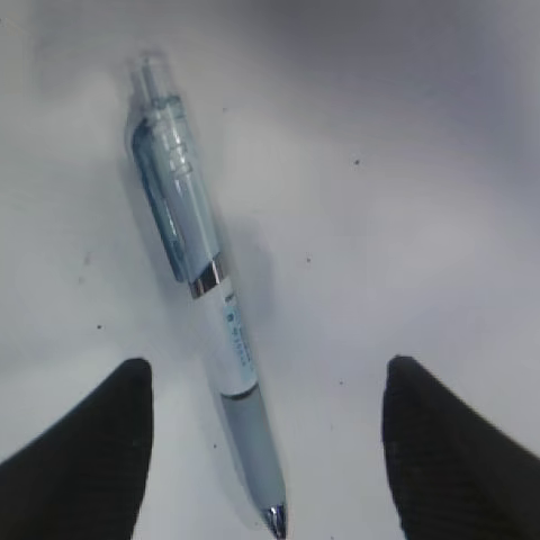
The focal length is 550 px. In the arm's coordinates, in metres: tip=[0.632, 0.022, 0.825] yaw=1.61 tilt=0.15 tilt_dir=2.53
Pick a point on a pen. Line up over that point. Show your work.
Pen: pixel (203, 280)
Where the gripper would land: (254, 323)
Error right in the image ≈ -0.015 m
Error up in the image ≈ 0.017 m
Image right, in the arm's axes = (cos(yaw), sin(yaw)) = (cos(1.61), sin(1.61)) = (-0.039, 0.999)
Image up, in the arm's axes = (-sin(yaw), cos(yaw)) = (-0.999, -0.039)
Move = error right × image right + error up × image up = -0.015 × (-0.039, 0.999) + 0.017 × (-0.999, -0.039) = (-0.016, -0.016) m
New position = tip + move = (0.632, 0.022) + (-0.016, -0.016) = (0.616, 0.006) m
Distance to move = √((-0.016)² + (-0.016)²) = 0.023 m
Lined up already (within 0.02 m)? 0.023 ≥ 0.02, so no
